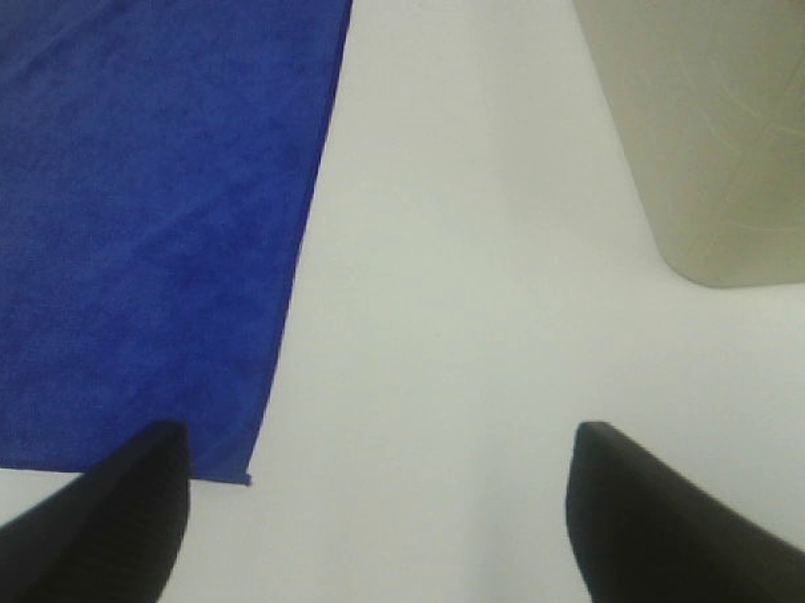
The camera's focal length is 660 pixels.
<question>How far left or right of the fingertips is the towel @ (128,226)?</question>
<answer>Left by 152 millimetres</answer>
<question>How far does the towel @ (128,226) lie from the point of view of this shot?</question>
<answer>Roughly 422 millimetres</answer>
